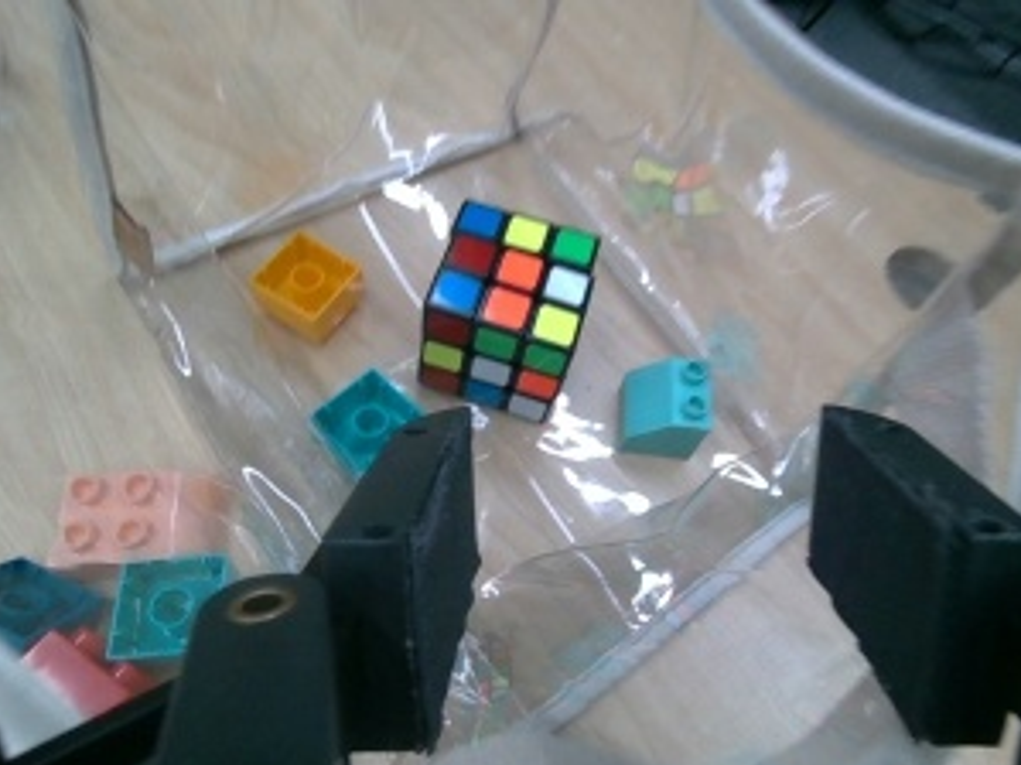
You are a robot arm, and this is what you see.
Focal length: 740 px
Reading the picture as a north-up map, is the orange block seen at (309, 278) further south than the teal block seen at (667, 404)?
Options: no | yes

no

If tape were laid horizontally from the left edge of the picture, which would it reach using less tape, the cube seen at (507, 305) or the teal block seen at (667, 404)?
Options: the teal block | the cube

the cube

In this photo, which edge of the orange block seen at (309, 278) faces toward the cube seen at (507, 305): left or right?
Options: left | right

right

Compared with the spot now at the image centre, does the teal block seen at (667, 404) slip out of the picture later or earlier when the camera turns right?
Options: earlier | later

later

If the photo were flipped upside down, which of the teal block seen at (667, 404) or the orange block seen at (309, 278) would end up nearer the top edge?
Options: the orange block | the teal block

the teal block

